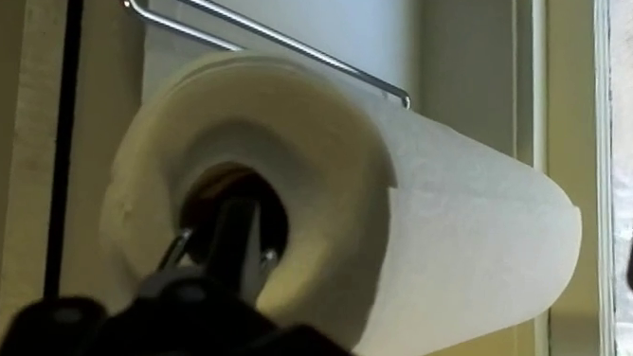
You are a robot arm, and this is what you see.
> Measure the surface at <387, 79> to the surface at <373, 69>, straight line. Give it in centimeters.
Around 2.3 centimeters
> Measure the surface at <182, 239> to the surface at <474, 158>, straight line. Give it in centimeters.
Around 13.1 centimeters
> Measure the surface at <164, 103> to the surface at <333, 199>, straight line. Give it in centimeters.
Around 7.3 centimeters
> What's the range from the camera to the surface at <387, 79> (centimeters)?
Around 53.0 centimeters
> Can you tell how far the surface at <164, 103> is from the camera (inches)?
Around 9.9 inches
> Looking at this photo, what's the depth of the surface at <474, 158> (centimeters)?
Around 29.7 centimeters
